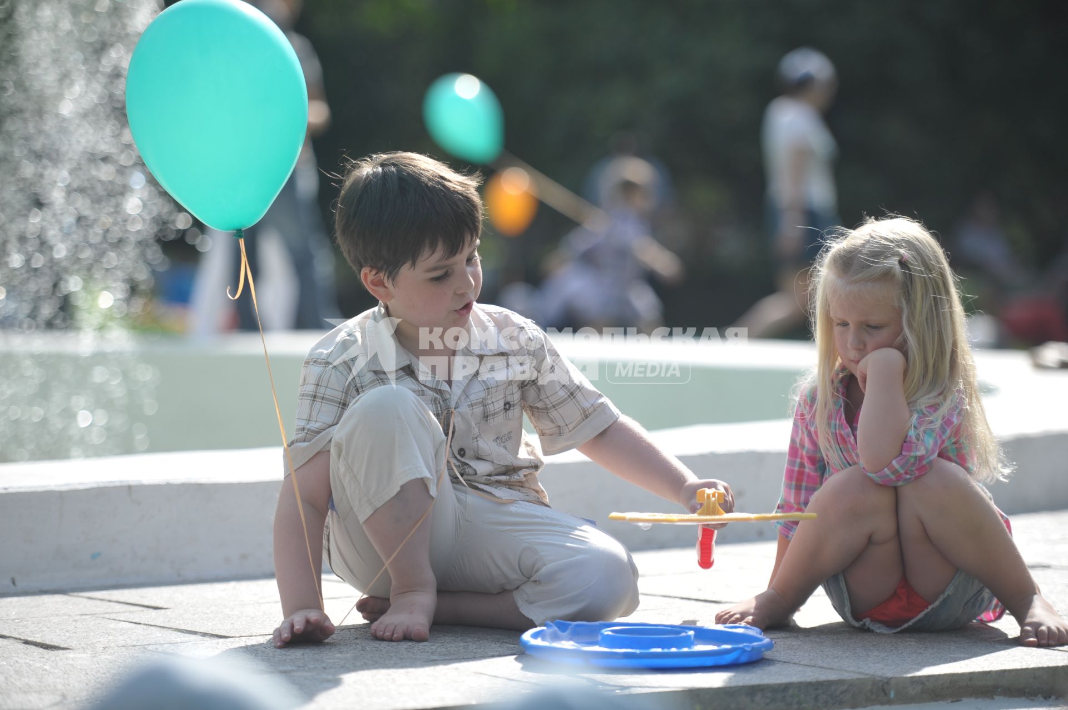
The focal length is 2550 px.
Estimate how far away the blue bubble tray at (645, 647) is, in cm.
393.6
